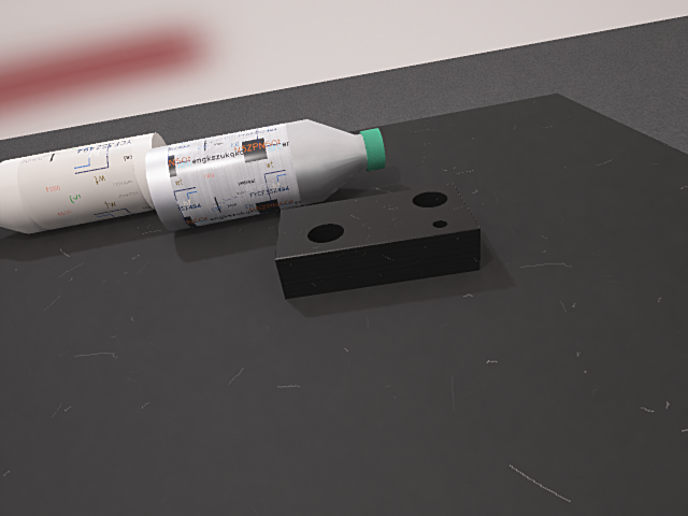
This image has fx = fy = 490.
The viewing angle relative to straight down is 58°.
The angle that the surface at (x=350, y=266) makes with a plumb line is 0°.
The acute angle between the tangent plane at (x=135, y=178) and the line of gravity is 14°.
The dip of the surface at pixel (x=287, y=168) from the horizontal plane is 72°.
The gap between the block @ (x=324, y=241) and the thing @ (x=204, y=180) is 33 millimeters.
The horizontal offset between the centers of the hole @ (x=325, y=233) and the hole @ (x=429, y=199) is 67 millimeters.
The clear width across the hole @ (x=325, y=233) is 21 millimeters.
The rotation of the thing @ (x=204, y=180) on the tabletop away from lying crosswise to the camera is 9°.
